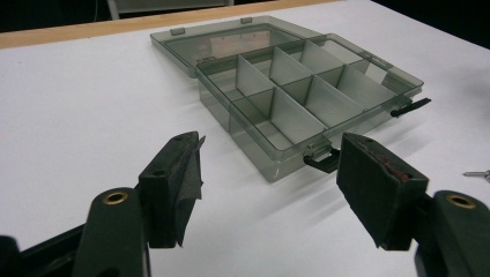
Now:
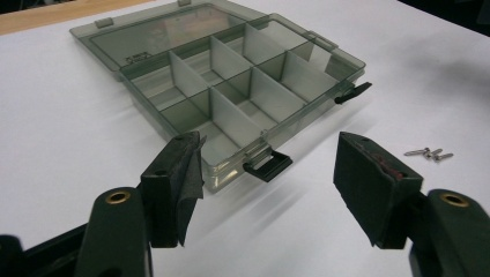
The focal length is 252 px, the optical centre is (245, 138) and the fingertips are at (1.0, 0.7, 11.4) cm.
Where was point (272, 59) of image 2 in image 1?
[331, 70]
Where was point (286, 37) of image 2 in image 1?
[342, 54]
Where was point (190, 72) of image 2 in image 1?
[256, 73]
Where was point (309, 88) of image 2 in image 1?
[364, 100]
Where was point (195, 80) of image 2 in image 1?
[261, 81]
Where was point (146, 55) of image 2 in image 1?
[213, 59]
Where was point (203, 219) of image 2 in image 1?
[261, 205]
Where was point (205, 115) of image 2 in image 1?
[263, 115]
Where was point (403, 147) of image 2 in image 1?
[461, 167]
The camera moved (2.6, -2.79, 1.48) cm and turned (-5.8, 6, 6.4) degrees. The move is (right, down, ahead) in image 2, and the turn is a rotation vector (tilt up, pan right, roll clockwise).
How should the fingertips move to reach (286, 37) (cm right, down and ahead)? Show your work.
In image 1: (342, 54)
Lens distortion: small
With the camera's turn undone = (342, 54) rotated by (5.8, -6, -6.4) degrees = (305, 19)
Shift in x = 305 - 286 = 19 px
Pixels from centre = 305 - 245 = 60 px
Depth = (focal length * move right - pixels from centre * move ahead) / shift = (252 * 2.6 - 60 * 1.48) / 19 = (655.2 - 88.8) / 19 = 566.4 / 19 = 29.8 cm
Right of the camera: about 4.8 cm
Down from the camera: about -12.1 cm
Offset = (right, down, depth) - fingertips = (4.8, -12.1, 29.8) - (1.0, 0.7, 11.4) = (3.8, -12.8, 18.4) cm
Would closing now pinch that exact spot? no
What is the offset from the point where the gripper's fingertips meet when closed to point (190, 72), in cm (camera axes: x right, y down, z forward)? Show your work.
In image 1: (256, 73)
Lens distortion: small
With the camera's turn undone = (256, 73) rotated by (5.8, -6, -6.4) degrees = (221, 45)
Shift in x = 221 - 190 = 31 px
Pixels from centre = 221 - 245 = -24 px
Depth = (focal length * move right - pixels from centre * move ahead) / shift = (252 * 2.6 - (-24) * 1.48) / 31 = (655.2 - (-35.52)) / 31 = 690.72 / 31 = 22.3 cm
Right of the camera = (x - centre x) * depth / focal length = (190 - 245) * 22.3 / 252 = -4.9 cm
Down from the camera = (y - centre y) * depth / focal length = (72 - 138) * 22.3 / 252 = -5.8 cm
Offset = (right, down, depth) - fingertips = (-4.9, -5.8, 22.3) - (1.0, 0.7, 11.4) = (-5.9, -6.5, 10.9) cm
Would closing now pinch that exact spot? no
